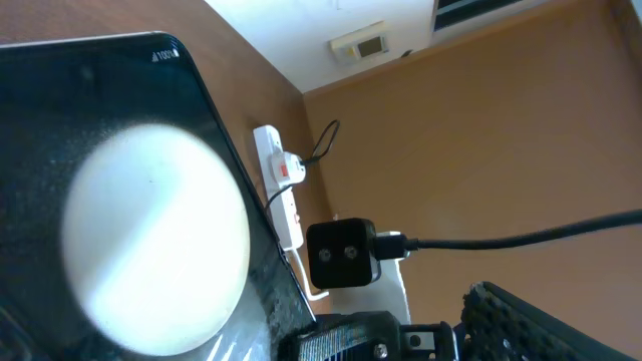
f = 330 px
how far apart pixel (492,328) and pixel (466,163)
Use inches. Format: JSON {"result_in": 31.4}
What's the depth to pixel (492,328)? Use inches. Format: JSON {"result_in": 3.4}
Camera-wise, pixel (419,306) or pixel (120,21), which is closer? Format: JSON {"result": "pixel (120,21)"}
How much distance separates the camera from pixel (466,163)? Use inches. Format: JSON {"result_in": 32.0}
